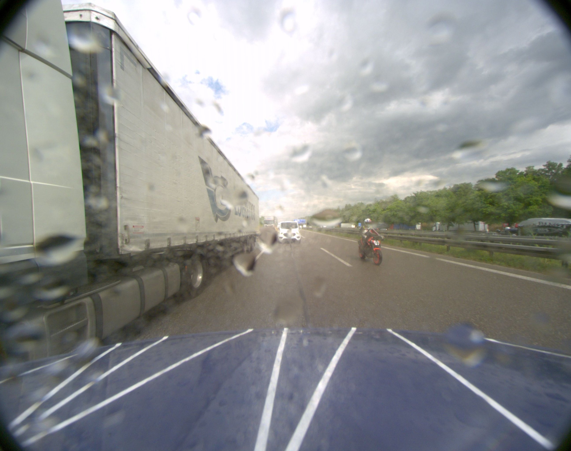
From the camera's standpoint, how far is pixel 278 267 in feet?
26.1

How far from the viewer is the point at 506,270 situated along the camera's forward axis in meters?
6.42

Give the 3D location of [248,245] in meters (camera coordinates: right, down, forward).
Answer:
(-2.17, 1.00, 11.43)

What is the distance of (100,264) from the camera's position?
2226 mm

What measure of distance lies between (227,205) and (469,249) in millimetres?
9785

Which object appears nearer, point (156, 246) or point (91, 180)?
point (91, 180)

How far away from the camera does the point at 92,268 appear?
214cm

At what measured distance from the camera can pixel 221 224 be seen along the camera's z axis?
6424 millimetres

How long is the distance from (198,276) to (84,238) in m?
2.87

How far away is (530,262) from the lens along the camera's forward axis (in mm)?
6631

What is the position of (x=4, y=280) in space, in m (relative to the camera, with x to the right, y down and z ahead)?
(-2.00, 0.37, 1.42)

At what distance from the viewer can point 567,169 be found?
5345 centimetres

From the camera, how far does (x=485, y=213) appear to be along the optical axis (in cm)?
3502

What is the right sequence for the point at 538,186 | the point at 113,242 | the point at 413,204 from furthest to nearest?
the point at 413,204 > the point at 538,186 > the point at 113,242

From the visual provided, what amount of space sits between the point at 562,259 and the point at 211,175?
32.3ft

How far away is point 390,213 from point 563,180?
147 ft

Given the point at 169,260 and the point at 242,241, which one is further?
the point at 242,241

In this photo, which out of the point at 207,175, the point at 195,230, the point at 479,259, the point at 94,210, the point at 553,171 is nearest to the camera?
the point at 94,210

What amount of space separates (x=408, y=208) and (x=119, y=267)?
68508 mm

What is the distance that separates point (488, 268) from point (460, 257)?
1.47 metres

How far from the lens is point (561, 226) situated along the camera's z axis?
1286 centimetres

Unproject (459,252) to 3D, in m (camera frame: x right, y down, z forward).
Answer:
(7.68, 1.11, 8.89)

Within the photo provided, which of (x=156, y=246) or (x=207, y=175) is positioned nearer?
(x=156, y=246)
